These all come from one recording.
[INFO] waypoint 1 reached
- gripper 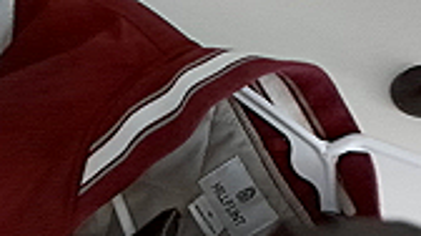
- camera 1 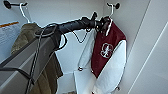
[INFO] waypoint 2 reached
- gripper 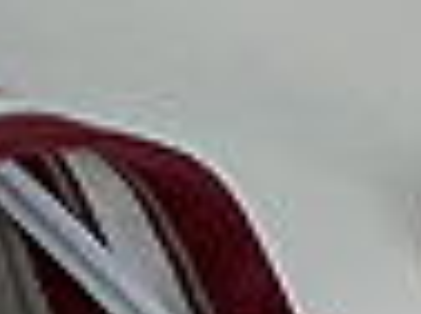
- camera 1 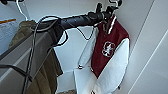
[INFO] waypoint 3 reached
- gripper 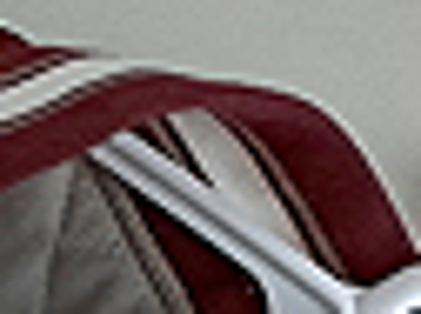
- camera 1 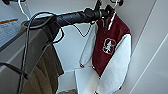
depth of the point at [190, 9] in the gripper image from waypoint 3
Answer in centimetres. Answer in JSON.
{"result_cm": 26.9}
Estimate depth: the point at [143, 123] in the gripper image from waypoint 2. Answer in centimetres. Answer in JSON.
{"result_cm": 23.3}
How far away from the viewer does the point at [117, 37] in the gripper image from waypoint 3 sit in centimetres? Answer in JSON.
{"result_cm": 27.0}
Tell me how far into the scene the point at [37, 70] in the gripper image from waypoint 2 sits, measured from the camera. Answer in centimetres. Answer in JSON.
{"result_cm": 24.2}
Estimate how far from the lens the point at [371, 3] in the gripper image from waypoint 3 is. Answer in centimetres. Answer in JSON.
{"result_cm": 26.1}
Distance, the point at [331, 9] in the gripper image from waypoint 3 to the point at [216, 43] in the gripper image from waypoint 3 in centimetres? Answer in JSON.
{"result_cm": 5.1}
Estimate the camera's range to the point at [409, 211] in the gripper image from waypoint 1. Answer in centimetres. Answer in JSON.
{"result_cm": 20.7}
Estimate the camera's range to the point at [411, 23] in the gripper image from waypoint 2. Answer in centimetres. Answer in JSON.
{"result_cm": 24.2}
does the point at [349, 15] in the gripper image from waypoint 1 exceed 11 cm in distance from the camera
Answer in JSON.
{"result": true}
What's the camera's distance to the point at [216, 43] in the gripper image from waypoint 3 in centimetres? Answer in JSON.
{"result_cm": 26.4}
